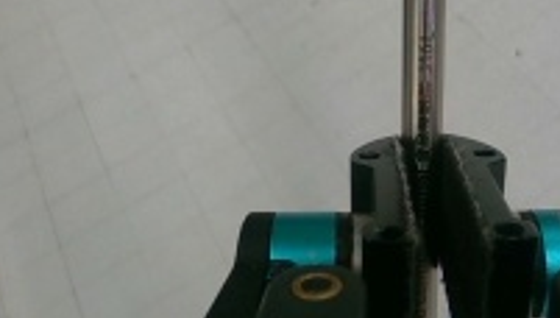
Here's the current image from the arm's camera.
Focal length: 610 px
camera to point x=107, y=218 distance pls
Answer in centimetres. 21.8 cm
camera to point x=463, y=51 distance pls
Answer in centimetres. 21.4 cm
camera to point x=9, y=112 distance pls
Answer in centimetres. 26.3 cm
